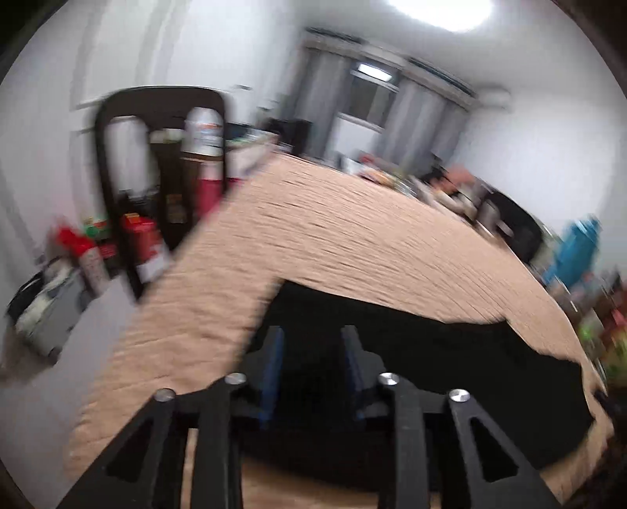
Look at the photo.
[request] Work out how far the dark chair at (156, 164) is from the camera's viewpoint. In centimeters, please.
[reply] 38.4 centimeters
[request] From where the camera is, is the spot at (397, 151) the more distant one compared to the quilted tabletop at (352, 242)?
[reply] yes
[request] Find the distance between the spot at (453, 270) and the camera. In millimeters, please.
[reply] 373 millimeters
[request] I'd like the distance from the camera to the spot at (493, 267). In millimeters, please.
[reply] 471 millimeters
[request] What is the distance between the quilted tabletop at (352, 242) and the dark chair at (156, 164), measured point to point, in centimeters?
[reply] 41.3 centimeters
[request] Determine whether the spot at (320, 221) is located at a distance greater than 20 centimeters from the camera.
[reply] yes
